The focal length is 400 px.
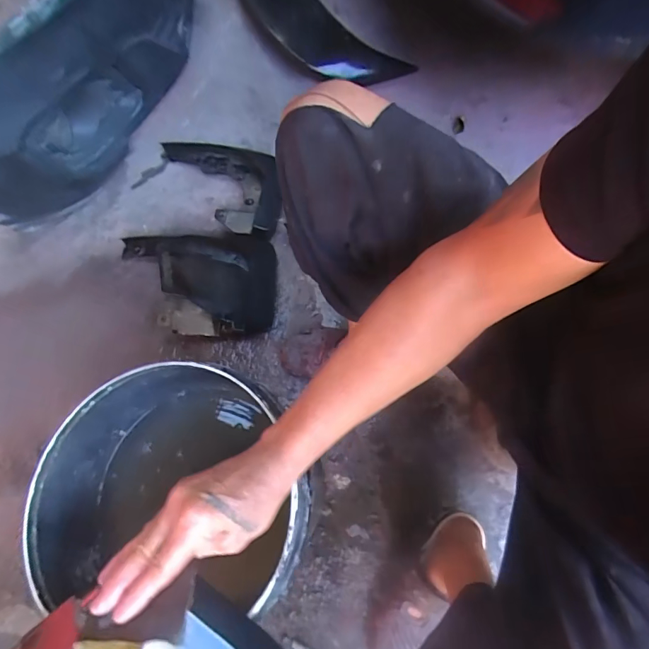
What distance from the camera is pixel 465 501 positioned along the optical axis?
718 mm

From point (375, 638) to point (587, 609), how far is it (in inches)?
15.72

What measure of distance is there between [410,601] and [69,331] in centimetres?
82.7

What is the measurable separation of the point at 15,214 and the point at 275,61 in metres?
0.76

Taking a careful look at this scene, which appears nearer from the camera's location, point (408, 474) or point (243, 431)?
point (243, 431)

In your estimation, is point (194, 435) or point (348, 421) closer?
point (348, 421)

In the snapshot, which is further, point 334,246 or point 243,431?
point 243,431

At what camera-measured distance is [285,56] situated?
3.494 feet

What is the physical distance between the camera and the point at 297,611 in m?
0.69

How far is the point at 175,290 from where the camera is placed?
2.655 ft

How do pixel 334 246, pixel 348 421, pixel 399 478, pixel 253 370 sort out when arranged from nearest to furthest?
pixel 348 421 < pixel 334 246 < pixel 399 478 < pixel 253 370

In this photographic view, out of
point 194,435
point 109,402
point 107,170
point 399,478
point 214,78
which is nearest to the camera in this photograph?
point 109,402

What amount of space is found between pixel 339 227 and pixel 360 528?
0.56m

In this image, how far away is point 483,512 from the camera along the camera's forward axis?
0.71 meters

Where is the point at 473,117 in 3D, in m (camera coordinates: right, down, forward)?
(0.359, -0.500, 0.974)

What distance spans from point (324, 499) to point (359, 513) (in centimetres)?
6.7

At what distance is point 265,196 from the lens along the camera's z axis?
962 millimetres

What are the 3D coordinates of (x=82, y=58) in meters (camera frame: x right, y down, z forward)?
(-0.512, -0.563, 0.854)

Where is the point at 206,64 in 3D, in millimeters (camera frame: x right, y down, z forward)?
(-316, -693, 1078)

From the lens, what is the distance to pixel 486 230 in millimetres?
293

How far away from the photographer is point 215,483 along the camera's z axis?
1.112ft

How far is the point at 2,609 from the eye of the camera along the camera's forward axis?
0.74 m

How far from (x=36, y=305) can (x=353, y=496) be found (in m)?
0.78
